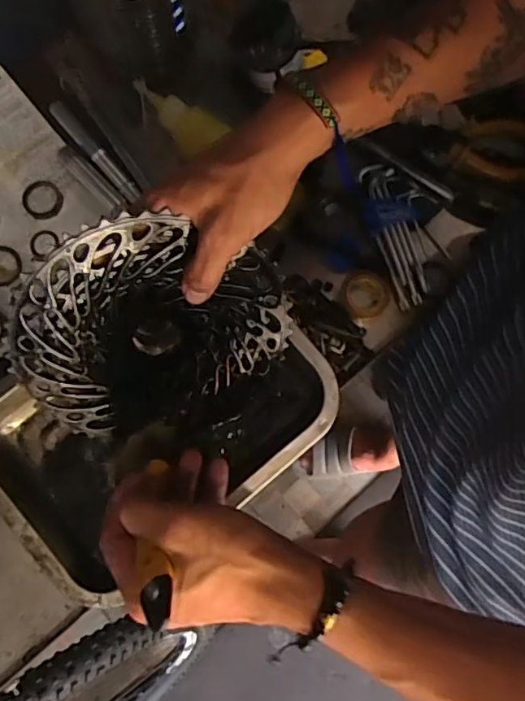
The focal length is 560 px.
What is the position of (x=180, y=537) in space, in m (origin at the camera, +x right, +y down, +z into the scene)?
(-0.047, 0.108, 0.321)

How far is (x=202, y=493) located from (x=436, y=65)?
30.8 centimetres

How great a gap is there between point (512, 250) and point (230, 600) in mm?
291

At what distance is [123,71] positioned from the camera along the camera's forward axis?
19.46 inches

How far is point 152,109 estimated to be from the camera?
0.50 meters

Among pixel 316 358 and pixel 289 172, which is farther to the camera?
pixel 316 358

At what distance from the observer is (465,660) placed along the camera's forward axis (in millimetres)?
290

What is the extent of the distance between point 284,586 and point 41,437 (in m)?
0.25

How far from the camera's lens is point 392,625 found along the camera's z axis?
30.3 cm

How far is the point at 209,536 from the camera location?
32.2 centimetres

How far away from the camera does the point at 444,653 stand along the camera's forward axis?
0.29 m

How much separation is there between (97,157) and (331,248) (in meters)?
0.22

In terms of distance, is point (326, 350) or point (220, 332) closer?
point (220, 332)

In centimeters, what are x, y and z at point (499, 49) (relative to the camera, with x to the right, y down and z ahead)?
(13.2, -16.8, 31.1)

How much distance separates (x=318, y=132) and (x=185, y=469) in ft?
0.80

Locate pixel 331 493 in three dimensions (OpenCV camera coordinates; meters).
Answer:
(0.166, 0.341, 1.336)

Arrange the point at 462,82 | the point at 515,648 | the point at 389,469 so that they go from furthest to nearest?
the point at 389,469 > the point at 462,82 > the point at 515,648

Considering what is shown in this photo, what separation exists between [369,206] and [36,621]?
1.437 feet

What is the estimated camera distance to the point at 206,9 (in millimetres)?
526

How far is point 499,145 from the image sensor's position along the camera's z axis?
483 millimetres

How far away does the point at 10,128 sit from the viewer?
49.9 centimetres

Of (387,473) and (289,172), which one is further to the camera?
(387,473)

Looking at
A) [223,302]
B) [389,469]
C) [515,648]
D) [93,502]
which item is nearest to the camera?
[515,648]
